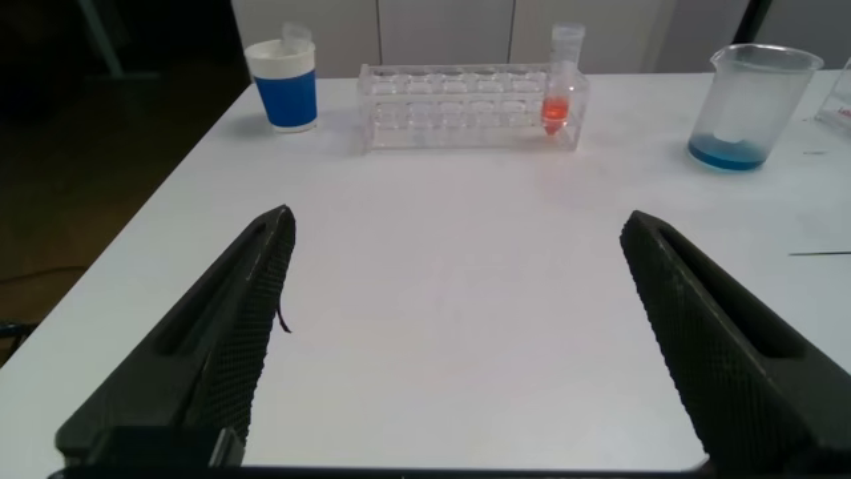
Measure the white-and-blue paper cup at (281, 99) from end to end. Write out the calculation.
Actual size ≈ 10.8 cm
Edges: (279, 40), (283, 131)
Apparent size = sqrt((283 - 279)^2 + (131 - 40)^2) = 91 px
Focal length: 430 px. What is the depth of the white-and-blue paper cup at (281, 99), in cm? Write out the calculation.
Depth = focal length * actual size / apparent size = 430 * 10.8 / 91 = 51.0 cm
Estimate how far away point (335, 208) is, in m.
0.395
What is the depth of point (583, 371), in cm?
26.0
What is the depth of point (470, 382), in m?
0.256
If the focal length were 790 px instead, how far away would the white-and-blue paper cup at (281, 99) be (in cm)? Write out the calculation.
Depth = focal length * actual size / apparent size = 790 * 10.8 / 91 = 93.8 cm
